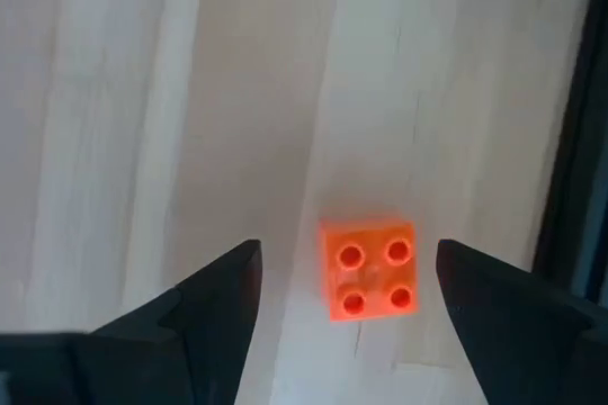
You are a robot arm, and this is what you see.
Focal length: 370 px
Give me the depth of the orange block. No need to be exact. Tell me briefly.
In camera coordinates, the orange block has a depth of 122 millimetres.
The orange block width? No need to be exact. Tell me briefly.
The estimated width of the orange block is 31 millimetres.
